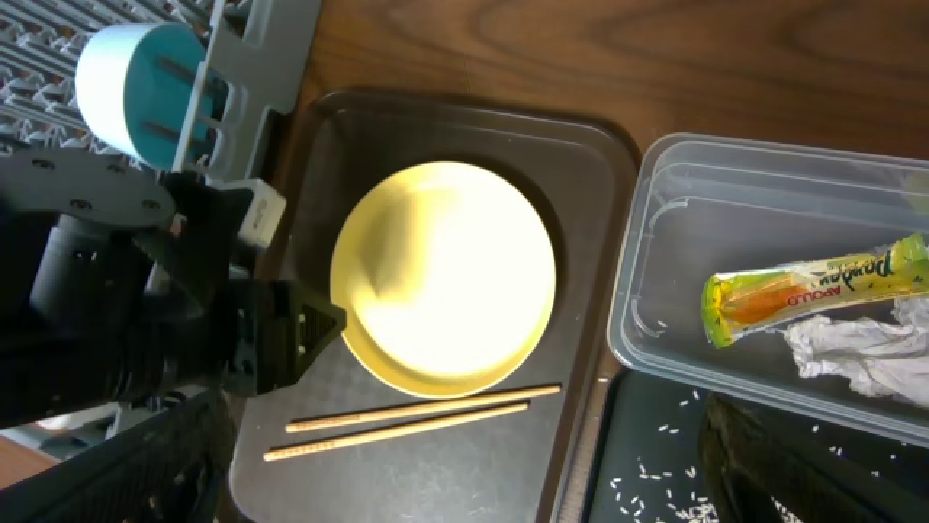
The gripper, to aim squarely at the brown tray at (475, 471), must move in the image down.
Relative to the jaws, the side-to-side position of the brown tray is 0.4 inches to the right.
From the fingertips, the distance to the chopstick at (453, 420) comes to 11.8 inches.
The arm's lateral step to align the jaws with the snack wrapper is 7.5 inches to the right.
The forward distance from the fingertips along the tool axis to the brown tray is 7.7 inches.
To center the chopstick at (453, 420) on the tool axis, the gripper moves 0.3 inches to the left and 8.0 inches down.
